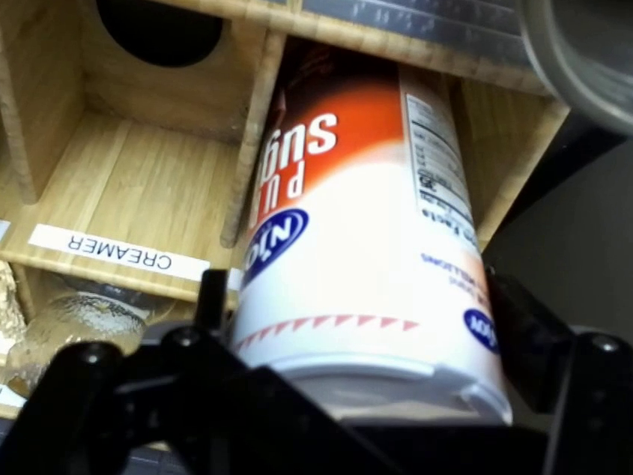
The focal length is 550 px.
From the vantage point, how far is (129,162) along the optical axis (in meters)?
0.28

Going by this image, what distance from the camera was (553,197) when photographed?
0.28m

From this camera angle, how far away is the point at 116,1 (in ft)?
0.79

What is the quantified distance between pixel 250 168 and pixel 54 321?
11.6cm

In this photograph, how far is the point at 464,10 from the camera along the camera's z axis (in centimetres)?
19.5

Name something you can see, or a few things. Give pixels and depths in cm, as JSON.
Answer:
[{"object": "can", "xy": [362, 255], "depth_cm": 14.3}]

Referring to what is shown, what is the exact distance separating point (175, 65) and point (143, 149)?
0.169 feet

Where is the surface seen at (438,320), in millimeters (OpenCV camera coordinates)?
(29, 20, 134)

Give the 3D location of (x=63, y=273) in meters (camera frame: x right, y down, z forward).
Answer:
(-0.123, 0.018, 0.257)

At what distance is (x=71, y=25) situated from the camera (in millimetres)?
247

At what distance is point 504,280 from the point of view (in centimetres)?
16.1

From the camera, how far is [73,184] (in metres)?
0.27

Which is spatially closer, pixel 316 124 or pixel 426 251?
pixel 426 251

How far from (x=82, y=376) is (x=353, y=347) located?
5.7 cm

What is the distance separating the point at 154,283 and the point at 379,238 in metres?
0.14

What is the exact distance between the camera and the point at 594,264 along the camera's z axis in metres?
0.26

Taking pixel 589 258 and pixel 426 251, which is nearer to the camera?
pixel 426 251

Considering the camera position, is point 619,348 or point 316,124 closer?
point 619,348
